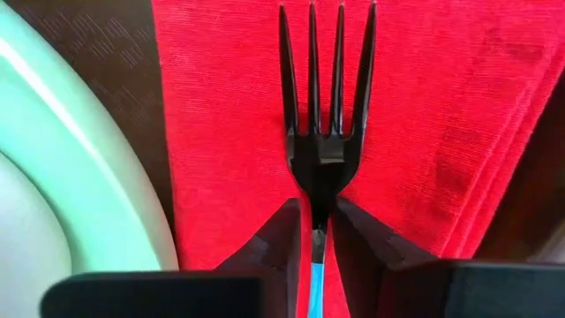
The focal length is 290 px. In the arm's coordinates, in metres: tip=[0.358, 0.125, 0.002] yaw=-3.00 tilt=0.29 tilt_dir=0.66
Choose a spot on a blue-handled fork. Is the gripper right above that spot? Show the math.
Blue-handled fork: pixel (323, 170)
Where the gripper would land: (317, 210)
Offset right in the image ~ 0.002 m
Offset up in the image ~ 0.021 m
Image right, in the arm's axes = (cos(yaw), sin(yaw)) = (cos(-3.00), sin(-3.00)) = (-0.990, -0.141)
Image up, in the arm's axes = (-sin(yaw), cos(yaw)) = (0.141, -0.990)
Move = offset right * image right + offset up * image up = 0.002 * (-0.990, -0.141) + 0.021 * (0.141, -0.990) = (0.001, -0.021) m
Target = tip + move = (0.358, 0.125) + (0.001, -0.021) = (0.359, 0.104) m
Length of the move = sqrt(0.001**2 + (-0.021)**2) = 0.021 m
Lined up (within 0.02 m)? 0.021 >= 0.02, so no
